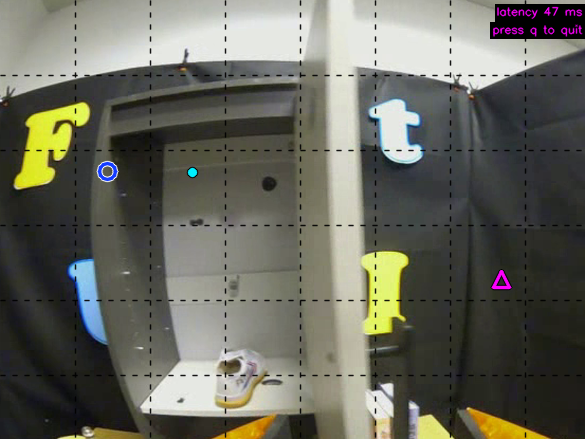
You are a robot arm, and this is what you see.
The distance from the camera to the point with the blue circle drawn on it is 546 millimetres.
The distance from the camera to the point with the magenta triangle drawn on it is 913 millimetres.
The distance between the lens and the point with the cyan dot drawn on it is 837 millimetres.
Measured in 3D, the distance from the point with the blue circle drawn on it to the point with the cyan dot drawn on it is 303 millimetres.
